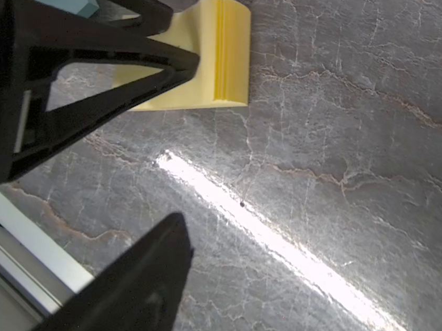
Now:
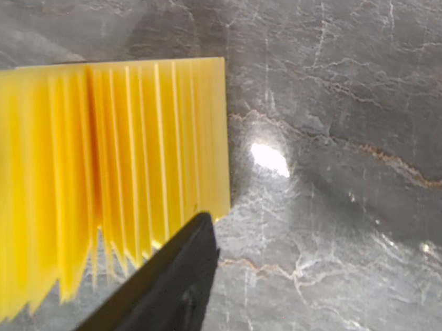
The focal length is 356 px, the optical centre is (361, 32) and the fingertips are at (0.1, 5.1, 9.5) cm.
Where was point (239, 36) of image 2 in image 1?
[324, 23]
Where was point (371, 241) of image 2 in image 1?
[396, 161]
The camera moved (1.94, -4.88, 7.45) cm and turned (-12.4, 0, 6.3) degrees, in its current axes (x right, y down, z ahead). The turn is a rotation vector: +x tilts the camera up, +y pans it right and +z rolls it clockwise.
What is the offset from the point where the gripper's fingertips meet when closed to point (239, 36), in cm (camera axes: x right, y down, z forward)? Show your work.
Match in image 1: (324, 23)
Lens distortion: small
With the camera's turn undone = (324, 23) rotated by (12.4, 0, -6.3) degrees = (318, -51)
Shift in y = -51 - 36 = -87 px
Pixels from centre = -51 - 32 = -83 px
Depth = (focal length × move down - pixels from centre × move ahead) / shift = (356 × (-4.88) - (-83) × 7.45) / (-87) = (-1737.28 - (-618.35)) / (-87) = -1118.93 / (-87) = 12.9 cm
Right of the camera = (x - centre x) × depth / focal length = (239 - 361) × 12.9 / 356 = -4.4 cm
Down from the camera = (y - centre y) × depth / focal length = (36 - 32) × 12.9 / 356 = 0.1 cm
Offset = (right, down, depth) - fingertips = (-4.4, 0.1, 12.9) - (0.1, 5.1, 9.5) = (-4.5, -5.0, 3.4) cm
Between the fingers? no
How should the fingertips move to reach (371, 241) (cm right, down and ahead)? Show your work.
Match in image 1: (396, 161)
Lens distortion: small
With the camera's turn undone = (396, 161) rotated by (12.4, 0, -6.3) degrees = (403, 75)
Shift in y = 75 - 241 = -166 px
Pixels from centre = 75 - 32 = 43 px
Depth = (focal length × move down - pixels from centre × move ahead) / shift = (356 × (-4.88) - 43 × 7.45) / (-166) = (-1737.28 - 320.35) / (-166) = -2057.63 / (-166) = 12.4 cm
Right of the camera ≈ 0.3 cm
Down from the camera ≈ 6.8 cm
Offset = (right, down, depth) - fingertips = (0.3, 6.8, 12.4) - (0.1, 5.1, 9.5) = (0.2, 1.7, 2.9) cm
Between the fingers? no
